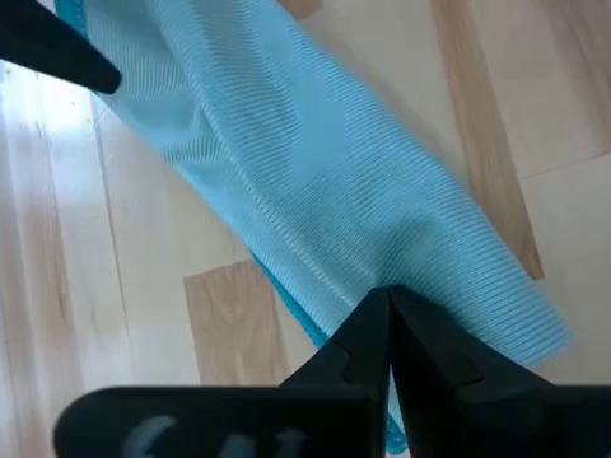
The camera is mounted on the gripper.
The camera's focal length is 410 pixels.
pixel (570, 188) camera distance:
96 millimeters
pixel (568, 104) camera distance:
96 millimeters
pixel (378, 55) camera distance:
125 millimeters
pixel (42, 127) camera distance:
240 millimeters
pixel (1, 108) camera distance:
267 millimeters
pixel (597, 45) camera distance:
92 millimeters
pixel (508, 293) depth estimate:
95 millimeters
